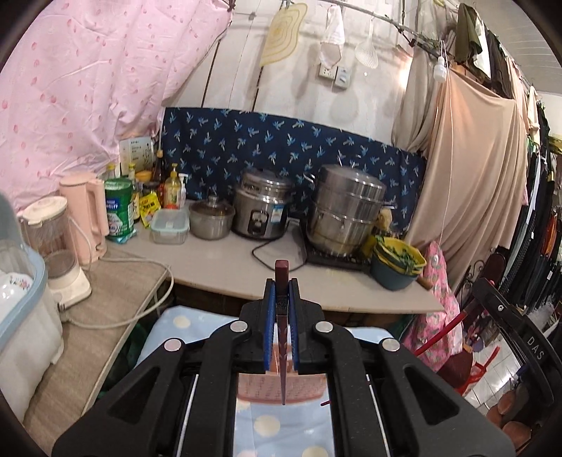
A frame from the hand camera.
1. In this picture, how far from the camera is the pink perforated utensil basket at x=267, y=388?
302 mm
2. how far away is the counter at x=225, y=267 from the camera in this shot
678 mm
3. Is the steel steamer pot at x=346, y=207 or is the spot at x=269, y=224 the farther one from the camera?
The spot at x=269, y=224
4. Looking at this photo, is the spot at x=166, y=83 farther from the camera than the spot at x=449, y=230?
Nope
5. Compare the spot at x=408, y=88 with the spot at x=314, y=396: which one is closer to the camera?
The spot at x=314, y=396
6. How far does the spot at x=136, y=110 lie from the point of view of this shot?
670 mm
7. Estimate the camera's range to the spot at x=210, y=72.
908 mm
